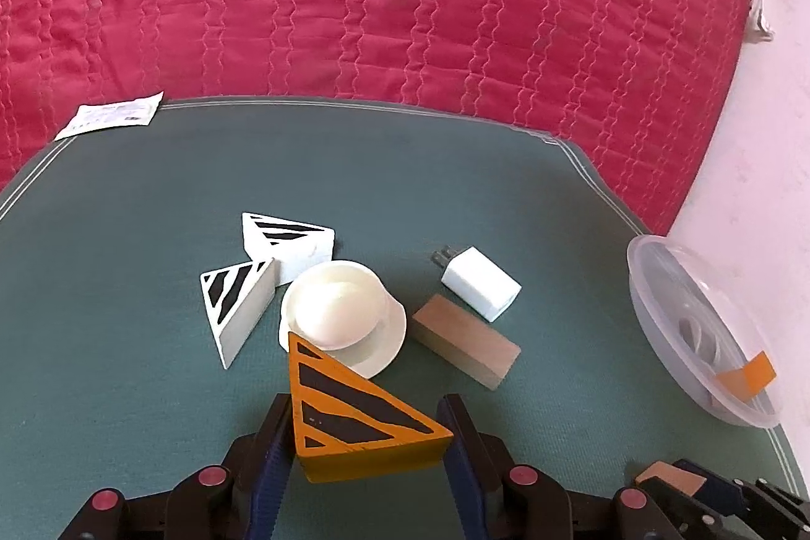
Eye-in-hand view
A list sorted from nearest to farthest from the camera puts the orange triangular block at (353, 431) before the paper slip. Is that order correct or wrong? correct
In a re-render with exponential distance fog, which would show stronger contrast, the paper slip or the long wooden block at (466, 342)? the long wooden block
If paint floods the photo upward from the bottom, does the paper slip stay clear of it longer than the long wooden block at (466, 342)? yes
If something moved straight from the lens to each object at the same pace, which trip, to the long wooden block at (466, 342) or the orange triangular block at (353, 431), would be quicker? the orange triangular block
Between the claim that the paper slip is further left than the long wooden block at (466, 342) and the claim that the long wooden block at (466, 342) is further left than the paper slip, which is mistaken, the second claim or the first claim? the second claim
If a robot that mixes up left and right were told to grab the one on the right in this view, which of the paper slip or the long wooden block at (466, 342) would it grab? the paper slip
